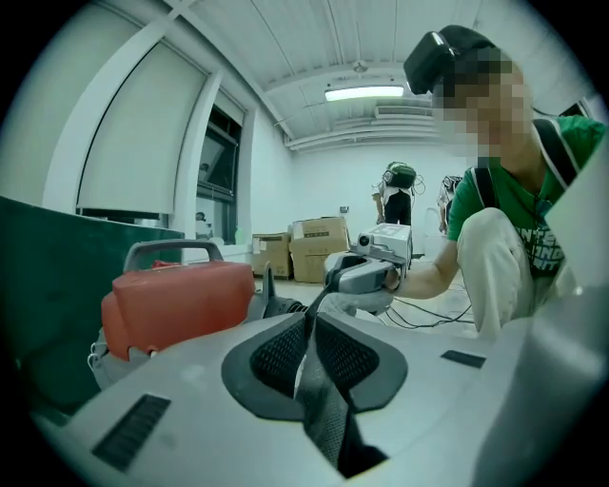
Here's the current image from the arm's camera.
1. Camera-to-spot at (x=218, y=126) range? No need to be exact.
5 ft
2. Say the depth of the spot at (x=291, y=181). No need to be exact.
10 ft
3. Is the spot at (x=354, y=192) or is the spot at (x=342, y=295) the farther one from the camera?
the spot at (x=354, y=192)
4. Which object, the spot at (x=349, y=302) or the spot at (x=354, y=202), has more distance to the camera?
the spot at (x=354, y=202)
